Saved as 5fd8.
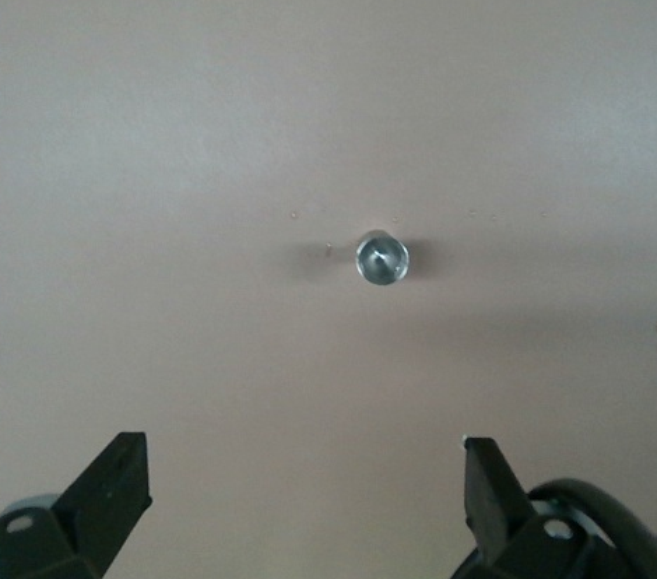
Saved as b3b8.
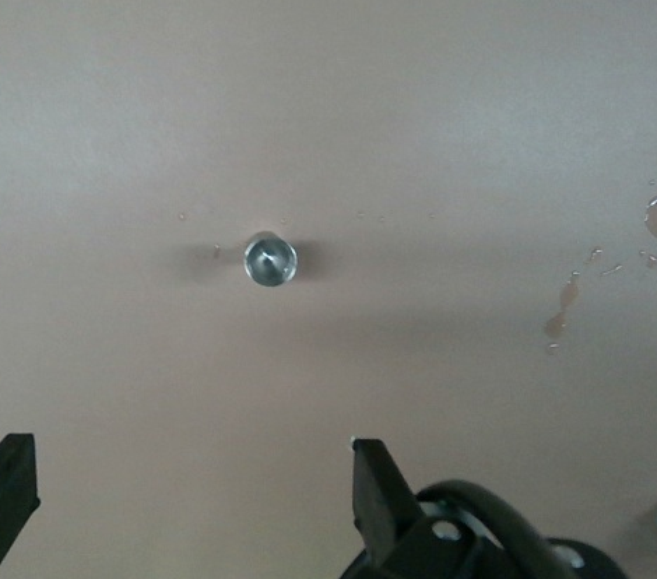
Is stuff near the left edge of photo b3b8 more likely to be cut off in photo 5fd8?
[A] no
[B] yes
A
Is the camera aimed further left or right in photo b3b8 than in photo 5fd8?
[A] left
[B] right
B
